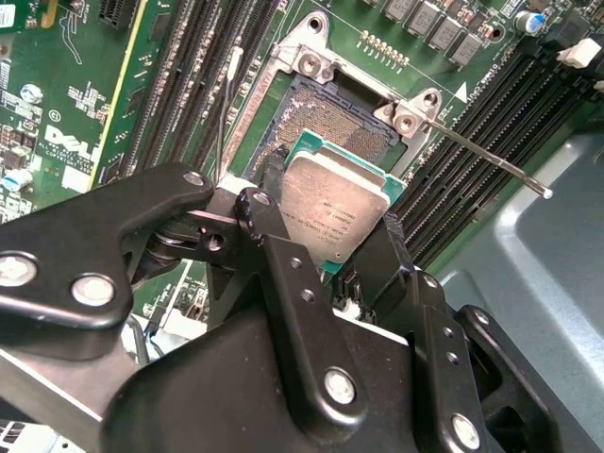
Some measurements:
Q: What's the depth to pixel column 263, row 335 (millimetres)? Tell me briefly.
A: 73 mm, roughly.
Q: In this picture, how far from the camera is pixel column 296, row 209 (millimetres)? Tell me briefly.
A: 144 mm from the camera.
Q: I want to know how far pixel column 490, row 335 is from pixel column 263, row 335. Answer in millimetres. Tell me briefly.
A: Just about 69 mm.
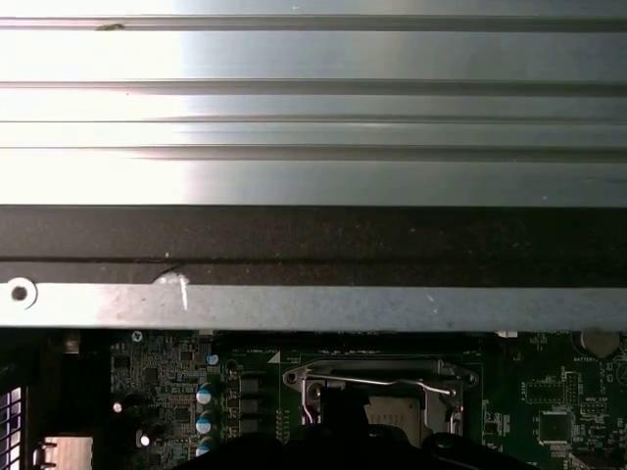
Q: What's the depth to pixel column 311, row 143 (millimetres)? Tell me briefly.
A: 233 mm, roughly.
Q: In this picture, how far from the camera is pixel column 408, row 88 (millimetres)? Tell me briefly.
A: 232 mm from the camera.
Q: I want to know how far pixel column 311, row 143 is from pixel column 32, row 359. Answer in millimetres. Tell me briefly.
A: Just about 178 mm.
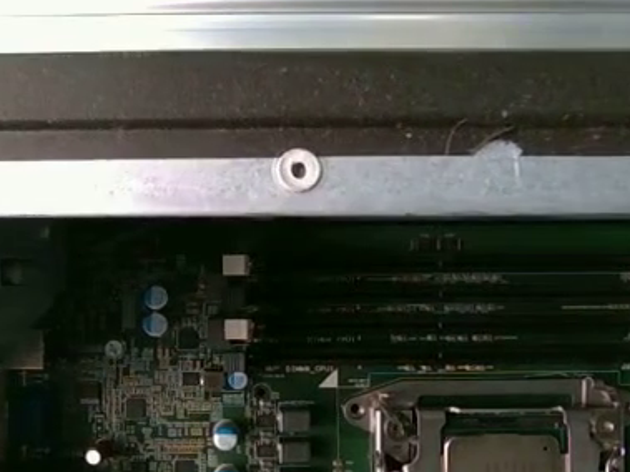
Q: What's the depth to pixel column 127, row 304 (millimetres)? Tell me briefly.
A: 217 mm, roughly.
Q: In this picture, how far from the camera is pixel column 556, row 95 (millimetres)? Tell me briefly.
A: 77 mm from the camera.
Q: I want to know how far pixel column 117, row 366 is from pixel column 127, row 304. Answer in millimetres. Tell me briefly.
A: Just about 21 mm.
